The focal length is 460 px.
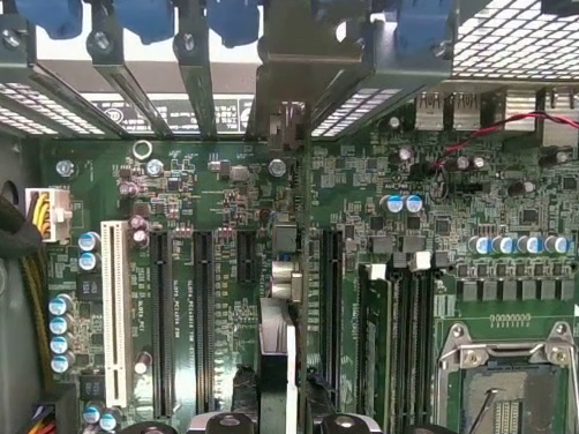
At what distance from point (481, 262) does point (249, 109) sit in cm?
14.7

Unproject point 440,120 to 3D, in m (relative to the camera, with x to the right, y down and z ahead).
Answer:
(0.068, -0.043, 0.214)

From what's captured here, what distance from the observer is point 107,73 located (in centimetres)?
11.4

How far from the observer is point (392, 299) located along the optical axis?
8.90 inches

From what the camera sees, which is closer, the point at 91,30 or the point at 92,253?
the point at 91,30

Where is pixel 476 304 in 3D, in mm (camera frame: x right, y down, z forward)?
(95, 45, 236)

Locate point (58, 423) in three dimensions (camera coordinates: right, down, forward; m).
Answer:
(-0.101, 0.090, 0.186)

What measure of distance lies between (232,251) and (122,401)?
3.39 inches

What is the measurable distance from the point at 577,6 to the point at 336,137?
123 mm

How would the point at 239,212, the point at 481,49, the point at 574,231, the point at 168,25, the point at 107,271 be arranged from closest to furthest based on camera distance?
the point at 168,25 → the point at 481,49 → the point at 107,271 → the point at 239,212 → the point at 574,231

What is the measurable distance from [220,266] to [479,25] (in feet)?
0.468

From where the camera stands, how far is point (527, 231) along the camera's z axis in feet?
0.785

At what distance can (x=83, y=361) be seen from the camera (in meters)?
0.208

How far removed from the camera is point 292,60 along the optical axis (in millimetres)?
114

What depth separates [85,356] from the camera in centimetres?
20.8

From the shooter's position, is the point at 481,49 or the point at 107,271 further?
the point at 107,271

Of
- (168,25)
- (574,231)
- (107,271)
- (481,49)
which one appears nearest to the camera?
(168,25)

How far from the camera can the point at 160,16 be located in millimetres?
98

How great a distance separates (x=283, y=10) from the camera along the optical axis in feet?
0.361

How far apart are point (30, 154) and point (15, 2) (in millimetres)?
118

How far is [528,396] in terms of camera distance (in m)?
0.239

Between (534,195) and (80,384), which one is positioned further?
(534,195)

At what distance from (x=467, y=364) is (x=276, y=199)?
0.127 m
